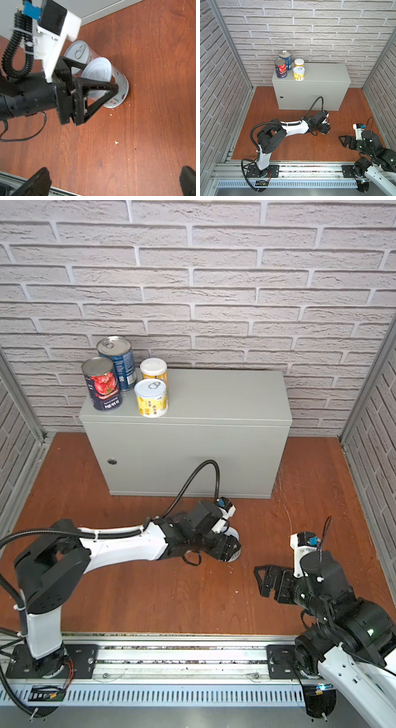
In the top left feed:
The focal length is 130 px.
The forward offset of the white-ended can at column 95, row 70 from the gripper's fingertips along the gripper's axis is 17.9 cm.
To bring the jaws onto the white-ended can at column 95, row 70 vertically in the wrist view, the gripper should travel 1.9 cm up.
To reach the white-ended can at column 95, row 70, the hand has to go left.
